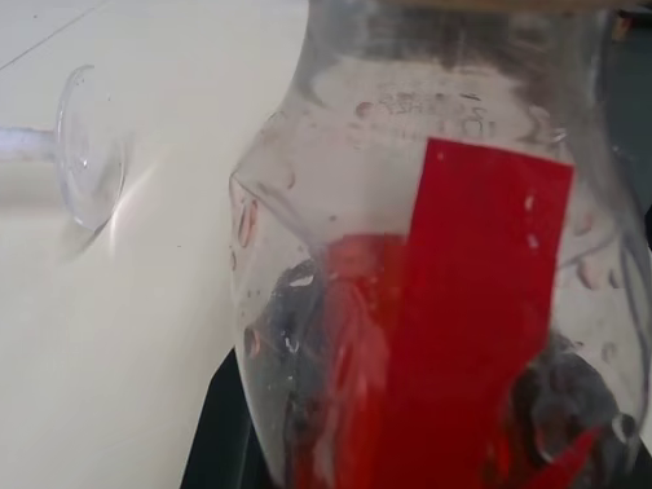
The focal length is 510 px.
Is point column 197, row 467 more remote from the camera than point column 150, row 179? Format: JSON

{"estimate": false}

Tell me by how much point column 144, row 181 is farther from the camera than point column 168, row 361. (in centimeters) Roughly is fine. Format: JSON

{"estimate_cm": 8}

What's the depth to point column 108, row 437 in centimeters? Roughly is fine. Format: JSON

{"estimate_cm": 15}

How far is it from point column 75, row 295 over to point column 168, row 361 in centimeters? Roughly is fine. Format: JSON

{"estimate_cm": 5}

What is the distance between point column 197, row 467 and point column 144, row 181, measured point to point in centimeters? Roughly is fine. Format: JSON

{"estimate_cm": 21}

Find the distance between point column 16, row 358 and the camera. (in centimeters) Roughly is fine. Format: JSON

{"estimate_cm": 18}

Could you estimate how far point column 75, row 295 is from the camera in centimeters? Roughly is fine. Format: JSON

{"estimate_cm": 20}

